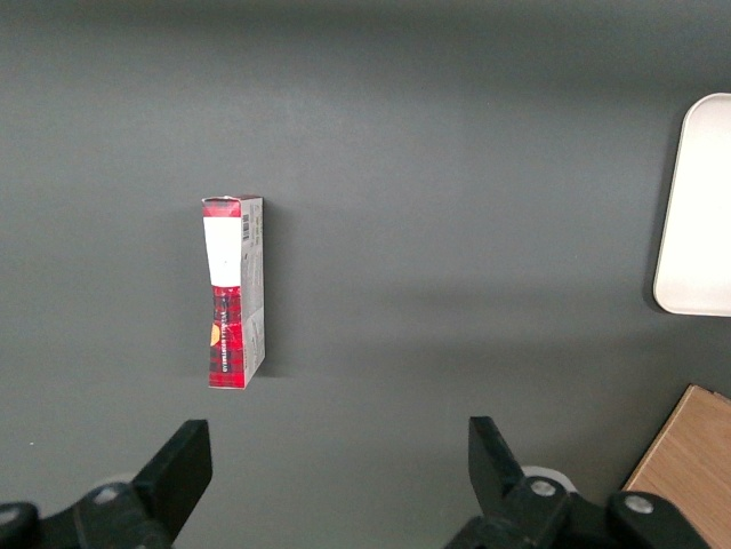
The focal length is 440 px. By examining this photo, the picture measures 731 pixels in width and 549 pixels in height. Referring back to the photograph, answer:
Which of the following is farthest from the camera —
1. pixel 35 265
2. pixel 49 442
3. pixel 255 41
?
pixel 49 442

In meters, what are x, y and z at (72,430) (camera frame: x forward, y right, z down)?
(0.587, -0.395, 0.200)

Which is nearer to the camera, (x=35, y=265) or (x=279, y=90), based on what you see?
(x=279, y=90)

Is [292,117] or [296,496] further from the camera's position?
[296,496]

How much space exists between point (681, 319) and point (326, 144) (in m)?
0.498

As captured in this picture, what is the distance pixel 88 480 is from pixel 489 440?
2.265 ft

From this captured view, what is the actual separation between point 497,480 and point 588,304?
514mm

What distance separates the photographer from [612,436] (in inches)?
23.41

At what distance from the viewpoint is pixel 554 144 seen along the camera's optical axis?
51.7 cm

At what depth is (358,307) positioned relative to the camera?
557mm

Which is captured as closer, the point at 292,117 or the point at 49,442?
the point at 292,117

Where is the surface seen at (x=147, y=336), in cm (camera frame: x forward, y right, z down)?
(56.1, -28.1, 7.2)

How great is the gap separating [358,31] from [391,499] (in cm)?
59.4

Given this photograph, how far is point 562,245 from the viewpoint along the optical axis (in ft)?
1.777

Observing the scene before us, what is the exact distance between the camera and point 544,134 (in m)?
0.514

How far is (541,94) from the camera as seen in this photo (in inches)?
19.88

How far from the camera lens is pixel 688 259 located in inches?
21.42

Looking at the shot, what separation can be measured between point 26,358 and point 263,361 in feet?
0.991

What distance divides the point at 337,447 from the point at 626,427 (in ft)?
1.277

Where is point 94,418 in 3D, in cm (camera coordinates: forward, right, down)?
(58.3, -36.4, 18.2)

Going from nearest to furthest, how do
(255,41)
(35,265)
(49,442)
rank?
(255,41), (35,265), (49,442)

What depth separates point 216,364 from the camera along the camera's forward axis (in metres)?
0.475

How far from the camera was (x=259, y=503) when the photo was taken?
0.611m
